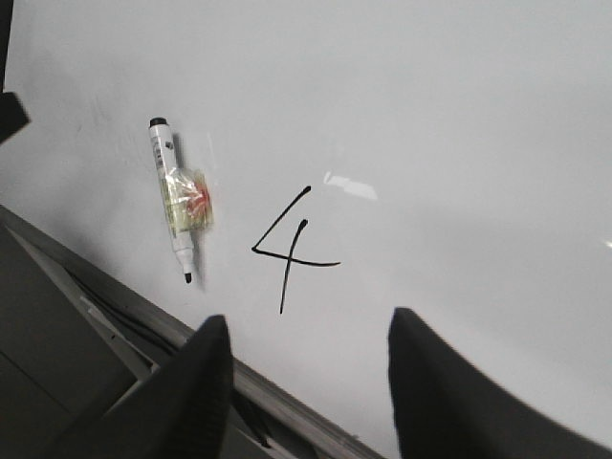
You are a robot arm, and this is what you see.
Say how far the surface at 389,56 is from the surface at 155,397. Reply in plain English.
Around 238 mm.
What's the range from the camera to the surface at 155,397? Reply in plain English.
Somewhere near 76 mm.
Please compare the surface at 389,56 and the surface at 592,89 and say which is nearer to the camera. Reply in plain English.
It looks like the surface at 592,89 is nearer.
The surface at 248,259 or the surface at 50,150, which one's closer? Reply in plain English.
The surface at 248,259 is closest.
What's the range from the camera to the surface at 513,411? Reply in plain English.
72 mm.
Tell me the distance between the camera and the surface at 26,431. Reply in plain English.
Close to 1181 mm.
